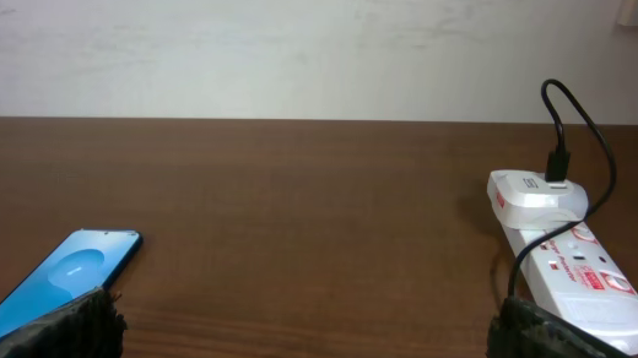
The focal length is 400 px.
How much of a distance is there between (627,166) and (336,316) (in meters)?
0.42

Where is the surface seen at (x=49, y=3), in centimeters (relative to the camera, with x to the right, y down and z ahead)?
(-39.6, -25.9, 56.2)

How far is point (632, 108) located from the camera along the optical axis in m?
0.57

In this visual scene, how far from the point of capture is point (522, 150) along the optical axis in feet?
1.72

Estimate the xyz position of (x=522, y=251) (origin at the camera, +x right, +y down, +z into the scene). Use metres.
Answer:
(0.166, 0.060, 0.330)

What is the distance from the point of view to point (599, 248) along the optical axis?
0.33 meters

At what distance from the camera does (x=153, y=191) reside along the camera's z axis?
0.46 meters

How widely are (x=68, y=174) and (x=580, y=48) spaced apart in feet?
2.28

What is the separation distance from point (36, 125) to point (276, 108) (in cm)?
39.6

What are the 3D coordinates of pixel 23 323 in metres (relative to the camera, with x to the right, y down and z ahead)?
(-0.221, 0.108, 0.293)

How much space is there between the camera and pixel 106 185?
469mm

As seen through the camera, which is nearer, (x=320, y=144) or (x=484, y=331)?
(x=484, y=331)

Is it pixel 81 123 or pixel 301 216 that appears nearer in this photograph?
pixel 301 216

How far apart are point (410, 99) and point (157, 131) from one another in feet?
1.27

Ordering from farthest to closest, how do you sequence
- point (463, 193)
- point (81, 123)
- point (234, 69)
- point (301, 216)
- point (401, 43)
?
point (81, 123) > point (234, 69) > point (401, 43) > point (463, 193) > point (301, 216)

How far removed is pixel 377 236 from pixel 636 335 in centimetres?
19.7

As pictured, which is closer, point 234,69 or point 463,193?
point 463,193

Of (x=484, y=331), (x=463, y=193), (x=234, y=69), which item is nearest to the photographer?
(x=484, y=331)

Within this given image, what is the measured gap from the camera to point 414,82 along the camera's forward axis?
0.58 m

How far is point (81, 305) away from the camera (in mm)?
81

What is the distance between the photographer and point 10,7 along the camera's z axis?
22.46 inches

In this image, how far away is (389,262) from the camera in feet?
1.15

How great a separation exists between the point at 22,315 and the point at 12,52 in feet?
1.66
